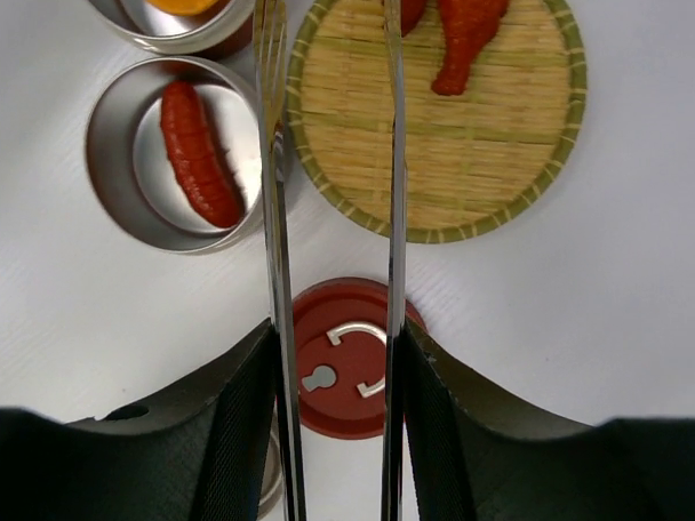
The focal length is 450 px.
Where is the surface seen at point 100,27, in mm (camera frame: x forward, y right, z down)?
(294, -164, -154)

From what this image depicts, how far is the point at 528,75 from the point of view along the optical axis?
0.883ft

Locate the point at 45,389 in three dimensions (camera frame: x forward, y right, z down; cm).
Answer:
(35.3, -24.1, 10.3)

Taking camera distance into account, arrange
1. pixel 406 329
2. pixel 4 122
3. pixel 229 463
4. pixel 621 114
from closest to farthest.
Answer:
pixel 229 463 → pixel 406 329 → pixel 621 114 → pixel 4 122

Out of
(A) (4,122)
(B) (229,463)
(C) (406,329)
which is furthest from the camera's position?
(A) (4,122)

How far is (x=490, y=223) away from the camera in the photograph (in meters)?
0.28

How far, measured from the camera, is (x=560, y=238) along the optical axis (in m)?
0.30

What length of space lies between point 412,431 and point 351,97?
0.741 ft

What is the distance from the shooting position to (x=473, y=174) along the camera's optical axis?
284mm

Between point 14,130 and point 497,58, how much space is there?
33.1 centimetres

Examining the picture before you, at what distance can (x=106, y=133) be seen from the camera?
0.874ft

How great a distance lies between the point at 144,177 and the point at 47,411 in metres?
0.21

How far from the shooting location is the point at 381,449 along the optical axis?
341 millimetres

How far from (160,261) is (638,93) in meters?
0.34

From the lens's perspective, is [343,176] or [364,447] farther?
[364,447]

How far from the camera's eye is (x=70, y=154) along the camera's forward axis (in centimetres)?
31.3

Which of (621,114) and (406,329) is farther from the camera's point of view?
(621,114)

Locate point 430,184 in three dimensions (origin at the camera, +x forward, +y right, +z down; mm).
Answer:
(288, 53, -49)

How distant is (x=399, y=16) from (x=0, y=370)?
1.294 ft

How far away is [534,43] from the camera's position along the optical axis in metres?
0.26

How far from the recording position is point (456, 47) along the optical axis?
0.26m

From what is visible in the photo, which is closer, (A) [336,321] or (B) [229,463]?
(B) [229,463]

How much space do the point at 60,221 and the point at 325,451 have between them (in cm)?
26.2
